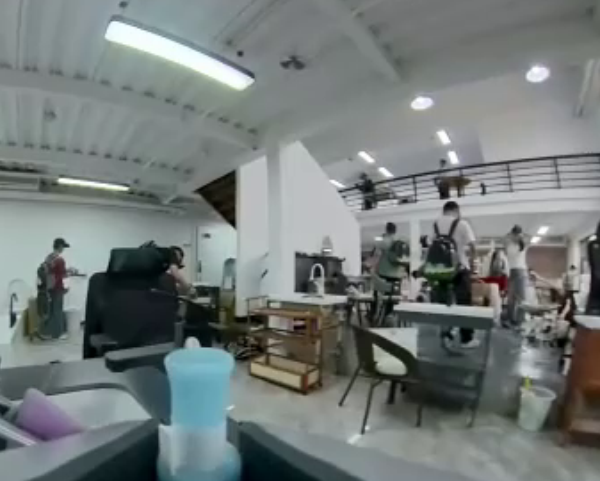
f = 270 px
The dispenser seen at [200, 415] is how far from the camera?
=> The depth is 69 millimeters.
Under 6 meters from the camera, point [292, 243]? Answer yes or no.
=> Yes.
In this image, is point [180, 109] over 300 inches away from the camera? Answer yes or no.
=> No.
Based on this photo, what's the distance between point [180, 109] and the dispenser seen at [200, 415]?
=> roughly 3356 millimeters
